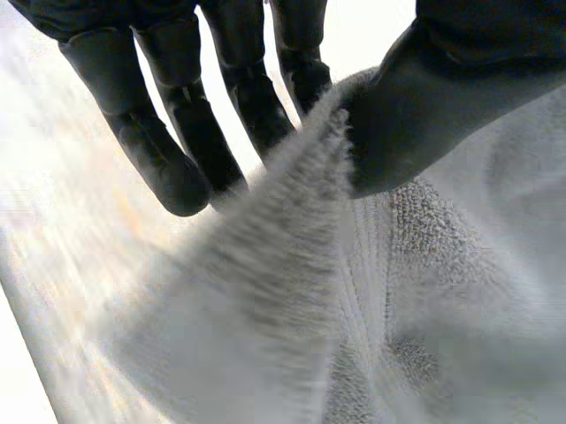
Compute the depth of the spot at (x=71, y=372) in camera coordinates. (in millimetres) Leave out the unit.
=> 526
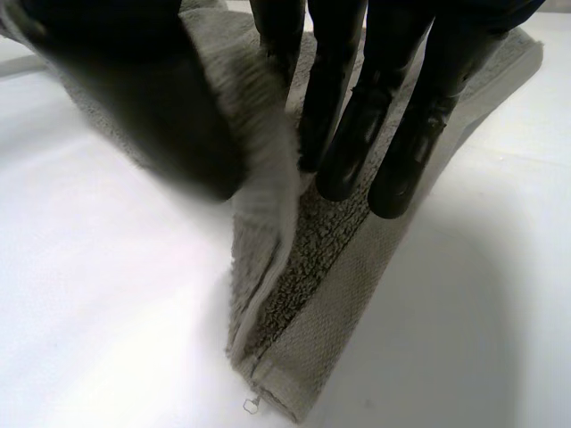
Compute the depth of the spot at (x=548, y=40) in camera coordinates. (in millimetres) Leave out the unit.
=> 458
